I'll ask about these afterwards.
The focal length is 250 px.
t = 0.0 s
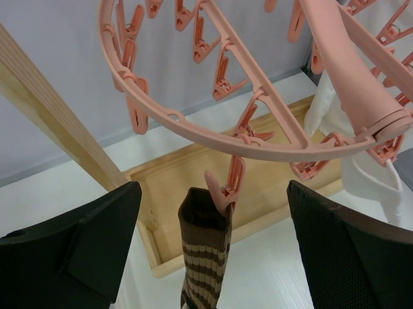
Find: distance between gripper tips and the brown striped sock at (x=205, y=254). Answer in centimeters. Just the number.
10.0
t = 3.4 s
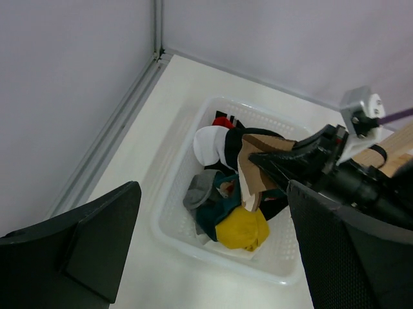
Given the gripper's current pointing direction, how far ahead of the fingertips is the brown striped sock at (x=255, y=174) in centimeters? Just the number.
13.9
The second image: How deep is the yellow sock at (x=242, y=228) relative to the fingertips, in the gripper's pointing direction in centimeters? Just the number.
11.1
